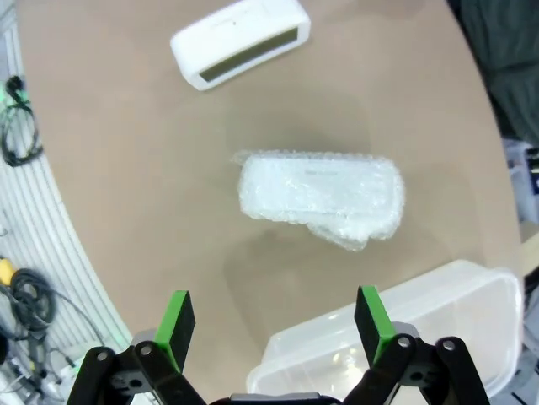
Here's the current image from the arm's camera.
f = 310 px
Looking at this photo, what's the depth of the bare white unwrapped clock at (241, 41)? -> 25.6 cm
how wide would u say the wrapped clock at (321, 198) is -> 7.8 cm
how long the wrapped clock at (321, 198) is? -> 15.4 cm
